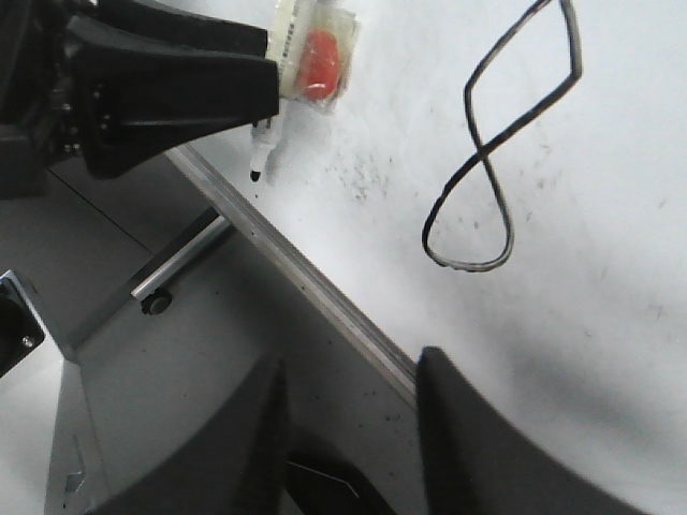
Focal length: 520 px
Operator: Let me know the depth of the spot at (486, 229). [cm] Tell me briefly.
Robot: The z-distance from the camera to the spot at (486, 229) is 20.1 centimetres.
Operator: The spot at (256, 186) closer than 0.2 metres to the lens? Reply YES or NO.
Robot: NO
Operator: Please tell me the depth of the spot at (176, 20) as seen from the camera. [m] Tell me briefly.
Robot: The distance between the lens and the spot at (176, 20) is 0.224 metres.
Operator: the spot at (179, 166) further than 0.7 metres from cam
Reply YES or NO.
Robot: NO
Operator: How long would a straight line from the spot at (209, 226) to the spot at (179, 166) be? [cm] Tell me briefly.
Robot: The spot at (209, 226) and the spot at (179, 166) sit about 101.9 centimetres from each other.
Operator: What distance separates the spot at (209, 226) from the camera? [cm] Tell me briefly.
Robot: The spot at (209, 226) appears at a camera distance of 133.6 centimetres.
